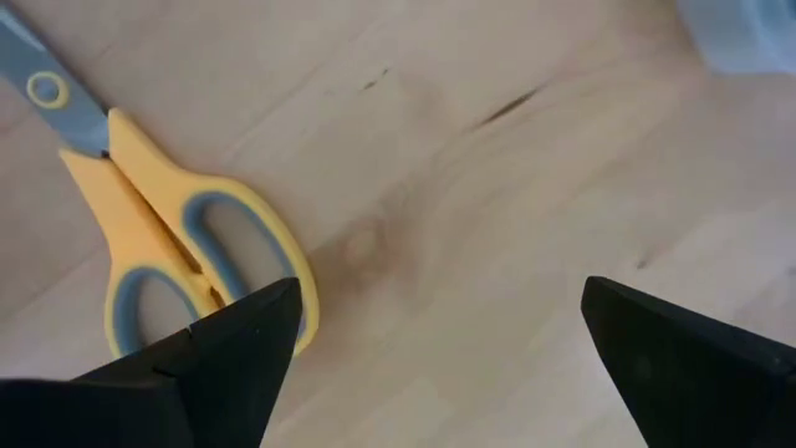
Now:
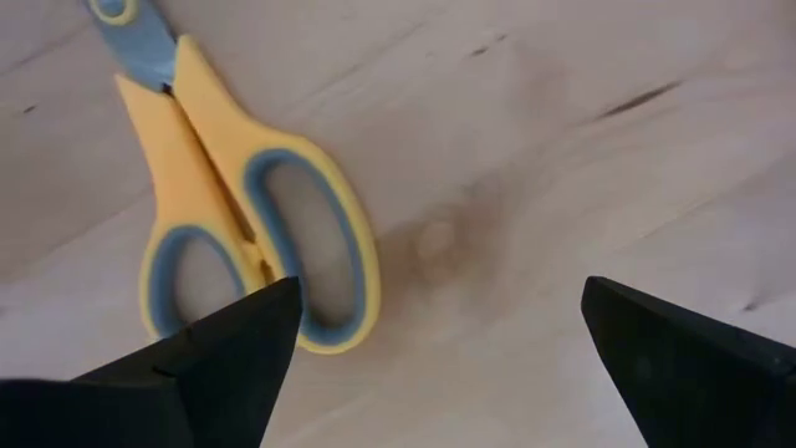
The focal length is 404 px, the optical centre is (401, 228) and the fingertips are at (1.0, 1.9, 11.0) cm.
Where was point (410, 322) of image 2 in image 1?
[350, 322]
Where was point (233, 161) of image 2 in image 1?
[171, 207]
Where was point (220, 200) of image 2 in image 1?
[166, 242]
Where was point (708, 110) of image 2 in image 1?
[571, 105]
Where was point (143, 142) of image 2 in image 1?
[90, 202]
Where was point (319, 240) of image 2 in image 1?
[256, 264]
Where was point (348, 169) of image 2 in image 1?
[273, 200]
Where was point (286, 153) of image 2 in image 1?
[217, 194]
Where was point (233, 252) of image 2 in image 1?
[183, 283]
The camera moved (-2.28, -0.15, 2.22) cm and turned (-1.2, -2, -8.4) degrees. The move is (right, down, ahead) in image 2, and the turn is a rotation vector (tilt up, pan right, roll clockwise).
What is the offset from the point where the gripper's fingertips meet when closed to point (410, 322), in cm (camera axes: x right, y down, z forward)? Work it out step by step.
Same point in image 1: (350, 322)
Lens distortion: small
Without the rotation = (350, 322) rotated by (1.2, 2, 8.4) degrees = (352, 305)
Disparity in x = 352 - 410 = -58 px
Pixels from centre = 352 - 401 = -49 px
Depth = (focal length · move right - pixels from centre · move ahead) / disparity = (404 · (-2.28) - (-49) · 2.22) / (-58) = (-921.12 - (-108.78)) / (-58) = -812.34 / (-58) = 14.0 cm
Right of the camera = (x - centre x) · depth / focal length = (410 - 401) · 14.0 / 404 = 0.3 cm
Down from the camera = (y - centre y) · depth / focal length = (322 - 228) · 14.0 / 404 = 3.3 cm
From the fingertips = (right, down, depth) - fingertips = (0.3, 3.3, 14.0) - (1.0, 1.9, 11.0) = (-0.7, 1.4, 3.0) cm
If I closed now, would that point be between the fingertips? no
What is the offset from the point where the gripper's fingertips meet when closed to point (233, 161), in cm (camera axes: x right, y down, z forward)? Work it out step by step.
Same point in image 1: (171, 207)
Lens distortion: small
Without the rotation = (171, 207) rotated by (1.2, 2, 8.4) degrees = (195, 167)
Disparity in x = 195 - 233 = -38 px
Pixels from centre = 195 - 401 = -206 px
Depth = (focal length · move right - pixels from centre · move ahead) / disparity = (404 · (-2.28) - (-206) · 2.22) / (-38) = (-921.12 - (-457.32)) / (-38) = -463.8 / (-38) = 12.2 cm
Right of the camera = (x - centre x) · depth / focal length = (233 - 401) · 12.2 / 404 = -5.1 cm
Down from the camera = (y - centre y) · depth / focal length = (161 - 228) · 12.2 / 404 = -2.0 cm
From the fingertips = (right, down, depth) - fingertips = (-5.1, -2.0, 12.2) - (1.0, 1.9, 11.0) = (-6.1, -3.9, 1.2) cm
If I closed now, would that point be between the fingertips? no
